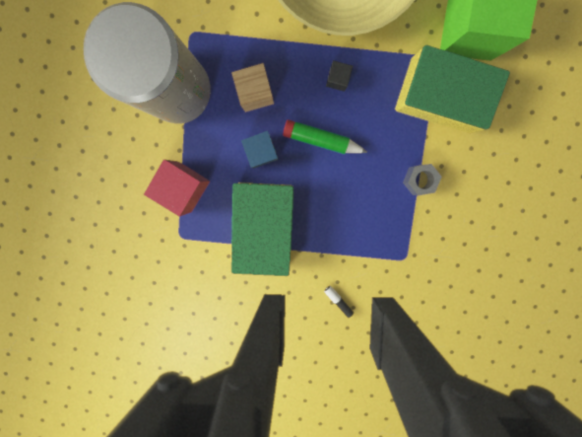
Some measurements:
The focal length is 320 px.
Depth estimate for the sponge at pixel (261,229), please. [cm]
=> 34 cm.
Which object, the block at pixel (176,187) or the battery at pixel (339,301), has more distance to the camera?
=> The battery.
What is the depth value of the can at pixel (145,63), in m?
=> 0.25 m.
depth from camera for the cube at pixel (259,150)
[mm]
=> 336 mm.
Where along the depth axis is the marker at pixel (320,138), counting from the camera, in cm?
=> 35 cm.
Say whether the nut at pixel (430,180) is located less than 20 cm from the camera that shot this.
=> No.
